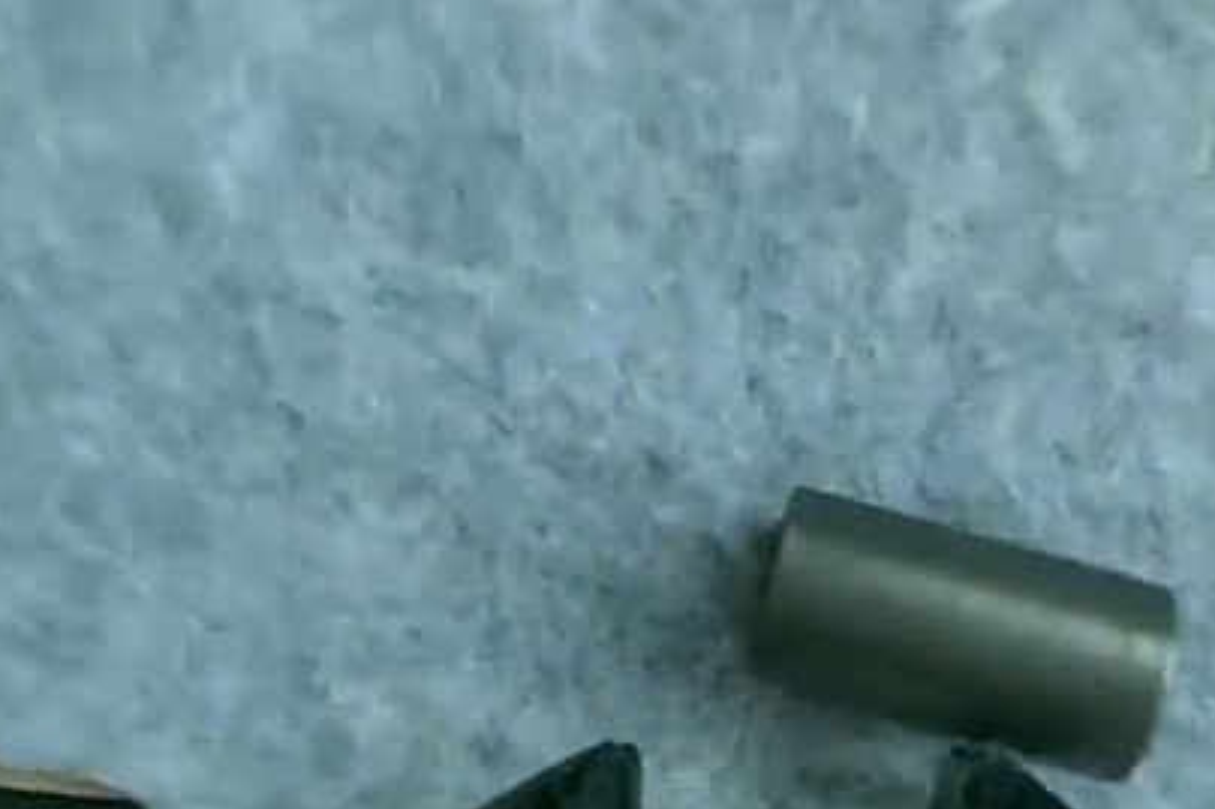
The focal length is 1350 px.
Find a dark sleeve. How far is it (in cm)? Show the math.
Location: (963, 633)
Endpoints: (937, 731), (990, 540)
Span in pixels = sqrt((990 - 937)**2 + (731 - 540)**2) = 198 px
Physical span ~ 1.7 cm
Depth = focal length * physical span / span in pixels = 1350 * 1.7 / 198 = 11.6 cm
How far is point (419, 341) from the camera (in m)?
0.129
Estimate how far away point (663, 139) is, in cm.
12.5
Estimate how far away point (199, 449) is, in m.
0.131
